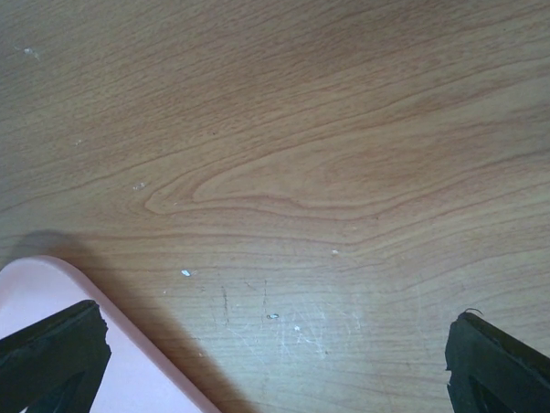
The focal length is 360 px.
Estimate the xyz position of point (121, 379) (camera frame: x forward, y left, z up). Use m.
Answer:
(0.203, 0.088, -0.098)

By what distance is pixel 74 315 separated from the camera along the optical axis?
0.281 feet

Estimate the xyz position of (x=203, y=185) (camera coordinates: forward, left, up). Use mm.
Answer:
(164, 33, 9)

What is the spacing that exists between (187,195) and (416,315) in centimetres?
11.5

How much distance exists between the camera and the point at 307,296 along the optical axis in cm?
16.5

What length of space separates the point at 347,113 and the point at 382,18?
36 mm

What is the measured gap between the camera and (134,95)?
161 mm

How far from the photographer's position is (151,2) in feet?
0.49

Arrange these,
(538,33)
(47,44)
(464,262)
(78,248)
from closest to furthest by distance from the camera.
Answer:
(538,33), (464,262), (47,44), (78,248)

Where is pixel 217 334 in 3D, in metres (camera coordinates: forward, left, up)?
(0.182, 0.029, -0.065)

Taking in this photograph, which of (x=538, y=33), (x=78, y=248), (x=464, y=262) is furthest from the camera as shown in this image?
(x=78, y=248)

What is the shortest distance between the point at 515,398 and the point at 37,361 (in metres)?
0.09

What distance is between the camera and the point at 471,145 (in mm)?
133

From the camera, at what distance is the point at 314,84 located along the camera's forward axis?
141 mm

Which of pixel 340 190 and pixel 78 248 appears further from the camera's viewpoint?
pixel 78 248

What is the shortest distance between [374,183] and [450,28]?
62mm

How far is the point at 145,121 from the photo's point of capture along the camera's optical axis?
163 millimetres

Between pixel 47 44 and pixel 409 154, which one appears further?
pixel 47 44

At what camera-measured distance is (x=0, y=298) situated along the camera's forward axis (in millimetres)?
201

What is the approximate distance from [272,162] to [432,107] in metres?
0.07

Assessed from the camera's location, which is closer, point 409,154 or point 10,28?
point 409,154

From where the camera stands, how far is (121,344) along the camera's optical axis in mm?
196

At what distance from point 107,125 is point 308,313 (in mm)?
129
